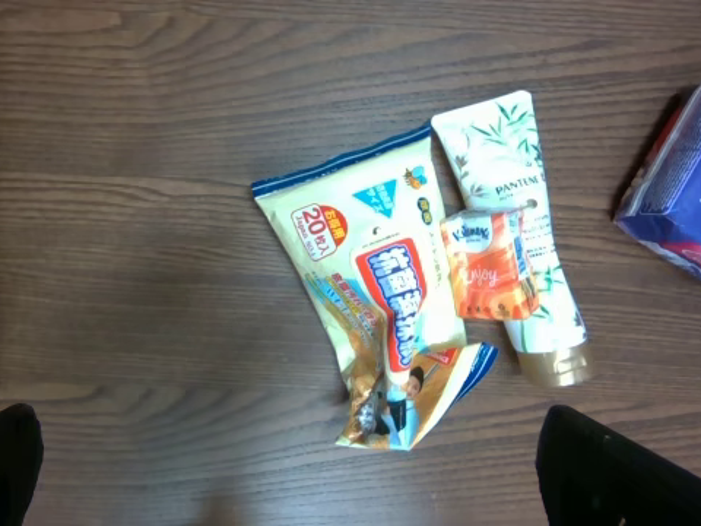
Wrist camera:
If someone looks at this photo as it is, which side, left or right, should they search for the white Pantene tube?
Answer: right
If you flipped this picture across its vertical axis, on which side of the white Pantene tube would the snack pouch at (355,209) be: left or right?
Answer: right
